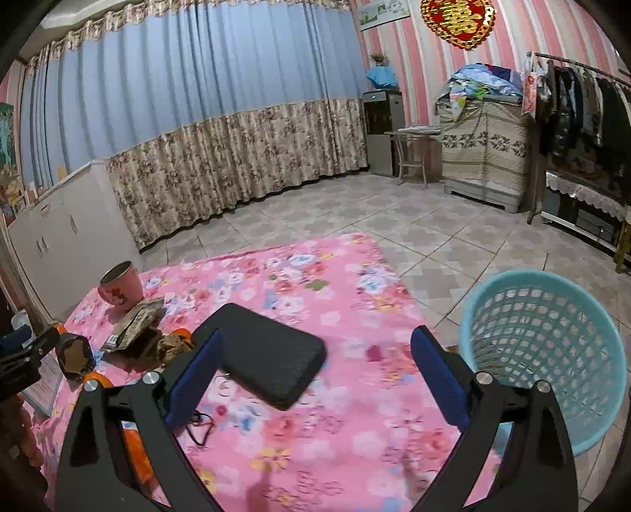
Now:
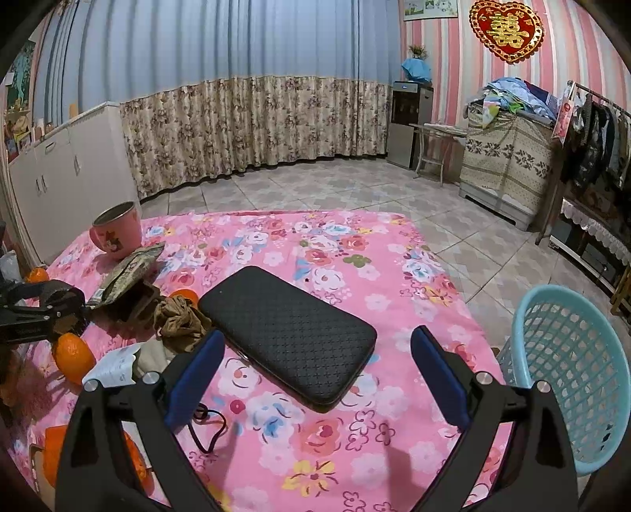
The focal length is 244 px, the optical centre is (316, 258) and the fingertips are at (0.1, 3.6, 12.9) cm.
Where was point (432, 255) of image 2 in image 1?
[387, 266]
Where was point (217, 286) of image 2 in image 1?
[203, 322]
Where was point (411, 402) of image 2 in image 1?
[355, 398]
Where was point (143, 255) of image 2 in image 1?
[147, 308]
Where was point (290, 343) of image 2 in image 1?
[258, 359]
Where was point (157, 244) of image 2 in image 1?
[158, 298]
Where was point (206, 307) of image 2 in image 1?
[195, 340]
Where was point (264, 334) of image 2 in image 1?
[239, 355]
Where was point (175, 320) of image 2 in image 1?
[171, 351]
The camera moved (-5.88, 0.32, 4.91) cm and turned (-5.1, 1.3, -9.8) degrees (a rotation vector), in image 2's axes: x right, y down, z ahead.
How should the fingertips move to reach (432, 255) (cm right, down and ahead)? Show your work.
In image 1: (387, 266)
Lens distortion: too large to triangulate
Depth ~ 30.1 cm
Right of the camera ~ 15.5 cm
Down from the camera ~ -0.5 cm
Offset = (right, down, depth) - fingertips = (15.5, -0.5, 30.1) - (0.1, 3.6, 12.9) = (15.4, -4.1, 17.2) cm
Between the fingers? no
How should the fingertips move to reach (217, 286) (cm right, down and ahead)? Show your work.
In image 1: (203, 322)
Lens distortion: too large to triangulate
Depth ~ 22.8 cm
Right of the camera ~ -9.9 cm
Down from the camera ~ 2.8 cm
Offset = (right, down, depth) - fingertips = (-9.9, 2.8, 22.8) - (0.1, 3.6, 12.9) = (-10.0, -0.8, 9.9) cm
Between the fingers? no
